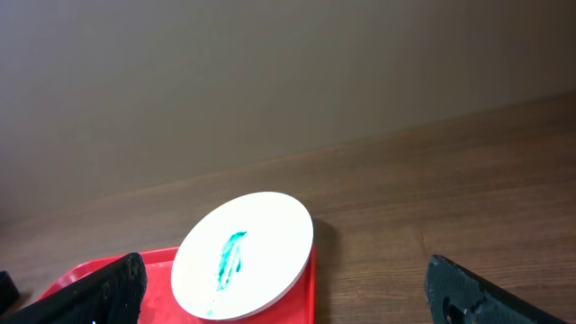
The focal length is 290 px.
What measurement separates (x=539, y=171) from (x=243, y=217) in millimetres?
392

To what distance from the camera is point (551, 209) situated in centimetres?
31.2

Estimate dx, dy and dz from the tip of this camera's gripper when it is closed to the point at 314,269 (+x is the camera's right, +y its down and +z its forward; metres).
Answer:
(0.032, 0.084, 0.225)

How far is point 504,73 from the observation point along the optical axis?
1.742 feet

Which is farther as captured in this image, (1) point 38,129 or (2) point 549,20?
(1) point 38,129

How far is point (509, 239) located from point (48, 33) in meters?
0.82

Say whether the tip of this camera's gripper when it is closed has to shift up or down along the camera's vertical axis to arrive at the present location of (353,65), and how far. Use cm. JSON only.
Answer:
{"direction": "up", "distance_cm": 21.5}

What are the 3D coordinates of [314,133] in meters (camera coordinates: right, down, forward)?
(0.061, -0.057, 0.617)

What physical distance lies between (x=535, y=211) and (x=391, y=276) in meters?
0.18

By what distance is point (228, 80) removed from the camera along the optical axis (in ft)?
1.91

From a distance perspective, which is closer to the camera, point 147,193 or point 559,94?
point 559,94

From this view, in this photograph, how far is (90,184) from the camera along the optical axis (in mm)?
734

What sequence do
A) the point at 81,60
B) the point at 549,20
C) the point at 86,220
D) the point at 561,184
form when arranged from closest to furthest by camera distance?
the point at 561,184 < the point at 549,20 < the point at 81,60 < the point at 86,220

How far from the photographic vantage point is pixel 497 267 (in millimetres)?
271

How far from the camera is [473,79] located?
540 mm

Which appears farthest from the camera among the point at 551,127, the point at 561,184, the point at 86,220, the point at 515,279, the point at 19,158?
the point at 19,158

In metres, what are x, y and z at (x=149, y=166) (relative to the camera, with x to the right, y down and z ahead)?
(-0.322, 0.014, 0.692)

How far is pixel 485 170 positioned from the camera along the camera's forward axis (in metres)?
0.40

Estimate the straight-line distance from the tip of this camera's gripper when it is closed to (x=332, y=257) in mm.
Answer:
266

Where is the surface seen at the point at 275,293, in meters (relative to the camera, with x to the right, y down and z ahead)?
(-0.010, 0.133, 0.291)

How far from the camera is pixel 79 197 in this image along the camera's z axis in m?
0.76

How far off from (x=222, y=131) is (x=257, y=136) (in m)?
0.08

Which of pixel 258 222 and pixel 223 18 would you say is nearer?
pixel 258 222

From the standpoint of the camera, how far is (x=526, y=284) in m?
0.25

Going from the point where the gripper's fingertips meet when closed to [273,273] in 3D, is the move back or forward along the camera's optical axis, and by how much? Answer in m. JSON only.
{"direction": "forward", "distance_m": 0.236}

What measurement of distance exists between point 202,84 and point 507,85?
0.58 meters

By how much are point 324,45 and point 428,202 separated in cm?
33.2
